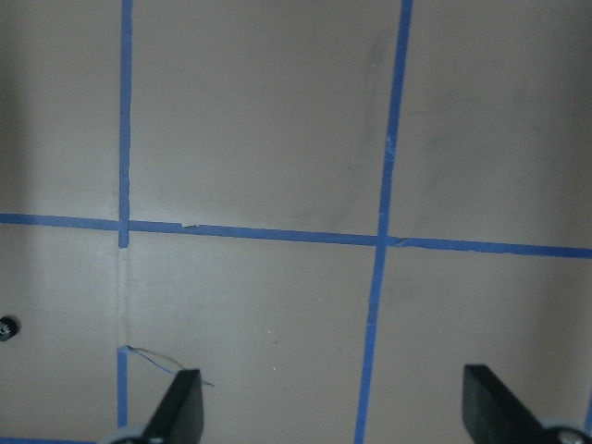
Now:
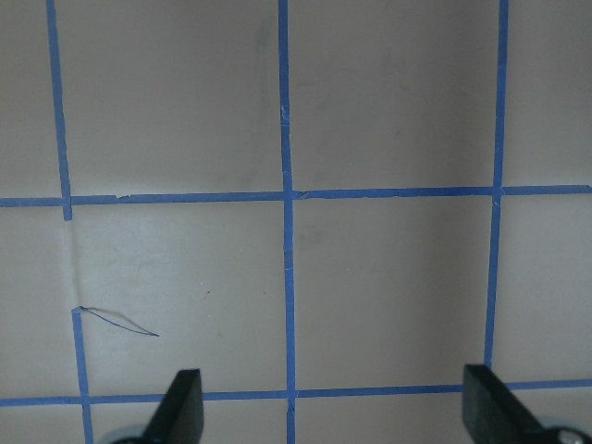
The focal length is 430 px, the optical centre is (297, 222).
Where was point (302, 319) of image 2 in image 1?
[381, 383]
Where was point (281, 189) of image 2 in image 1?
[375, 233]
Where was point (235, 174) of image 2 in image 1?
[323, 211]
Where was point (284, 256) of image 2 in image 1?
[369, 310]
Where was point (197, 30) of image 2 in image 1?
[297, 39]
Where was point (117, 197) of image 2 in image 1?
[183, 226]
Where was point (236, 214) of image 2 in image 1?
[318, 257]
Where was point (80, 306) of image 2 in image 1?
[128, 346]
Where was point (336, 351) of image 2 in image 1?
[415, 421]
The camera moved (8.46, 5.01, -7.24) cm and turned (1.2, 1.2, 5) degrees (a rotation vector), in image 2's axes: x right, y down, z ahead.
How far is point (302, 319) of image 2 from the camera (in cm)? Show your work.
In image 1: (381, 383)
Lens distortion: small
Corrected for the turn = (381, 383) rotated by (-1.2, -1.2, -5) degrees = (386, 385)
Parallax in x = 386 - 302 = 84 px
Pixels from centre = 386 - 297 = 89 px
Depth = (focal length × move right - pixels from centre × move ahead) / parallax = (430 × 8.46 - 89 × (-7.24)) / 84 = (3637.8 - (-644.36)) / 84 = 4282.16 / 84 = 51.0 cm
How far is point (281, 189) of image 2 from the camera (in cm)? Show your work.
In image 1: (375, 233)
Lens distortion: small
Corrected for the turn = (375, 233) rotated by (-1.2, -1.2, -5) degrees = (367, 236)
Parallax in x = 367 - 281 = 86 px
Pixels from centre = 367 - 297 = 70 px
Depth = (focal length × move right - pixels from centre × move ahead) / parallax = (430 × 8.46 - 70 × (-7.24)) / 86 = (3637.8 - (-506.8)) / 86 = 4144.6 / 86 = 48.2 cm
